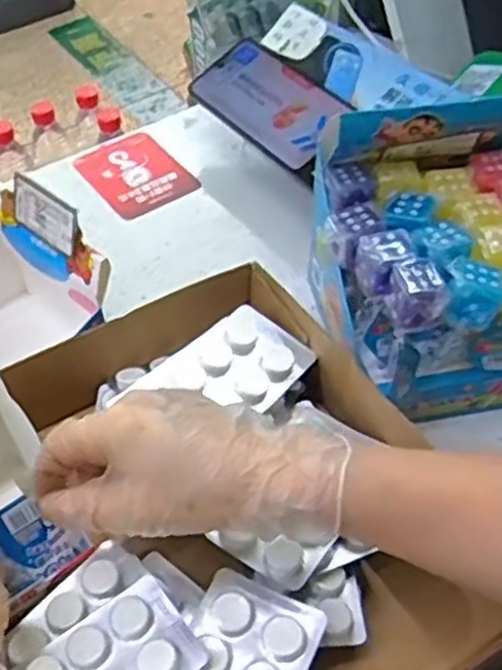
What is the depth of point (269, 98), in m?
0.636
